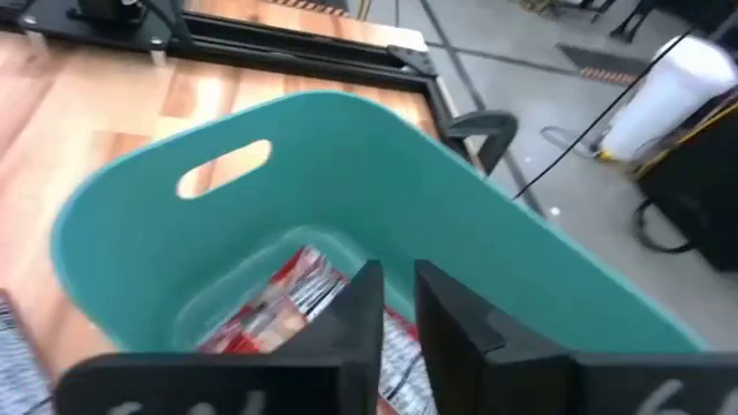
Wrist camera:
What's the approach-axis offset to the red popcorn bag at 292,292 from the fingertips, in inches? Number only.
4
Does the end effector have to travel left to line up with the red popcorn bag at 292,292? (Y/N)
Y
